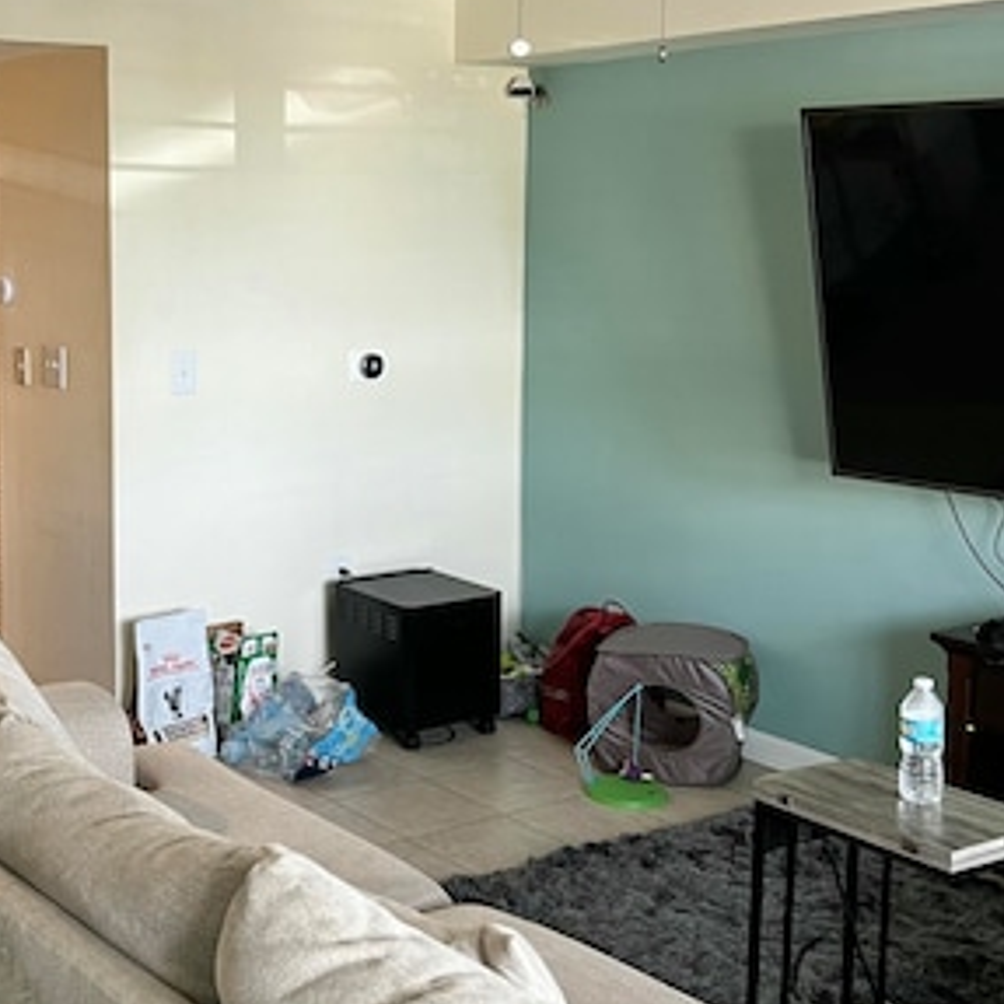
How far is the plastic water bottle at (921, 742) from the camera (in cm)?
293.4
